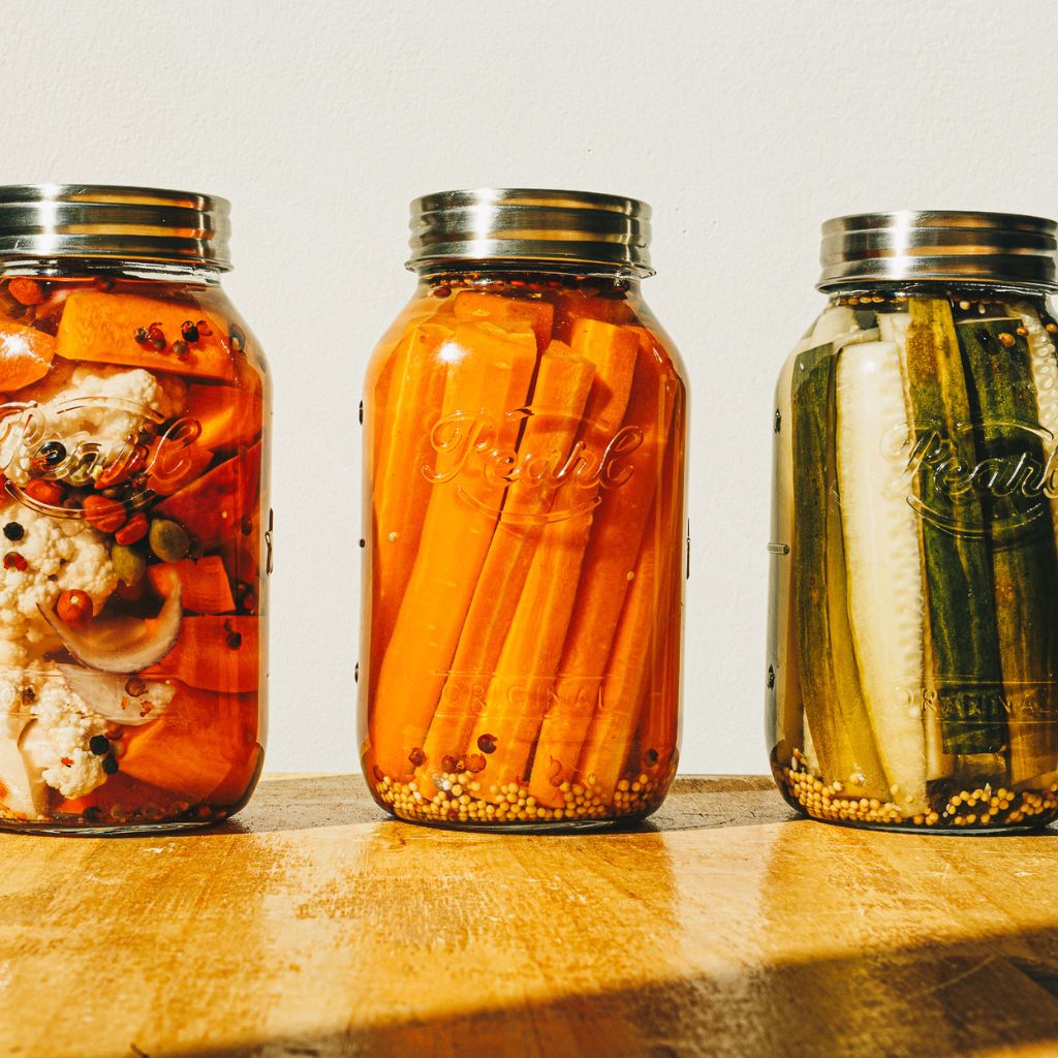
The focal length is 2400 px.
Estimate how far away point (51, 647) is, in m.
0.85
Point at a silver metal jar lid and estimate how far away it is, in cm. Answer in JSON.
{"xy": [530, 229], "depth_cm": 87.7}
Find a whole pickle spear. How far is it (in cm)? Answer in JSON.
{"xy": [951, 536], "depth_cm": 87.7}
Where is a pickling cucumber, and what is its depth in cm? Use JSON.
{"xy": [881, 564], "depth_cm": 88.4}
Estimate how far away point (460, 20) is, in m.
1.16
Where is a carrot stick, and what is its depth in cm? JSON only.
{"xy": [605, 585], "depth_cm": 88.5}
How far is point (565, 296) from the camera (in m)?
0.89
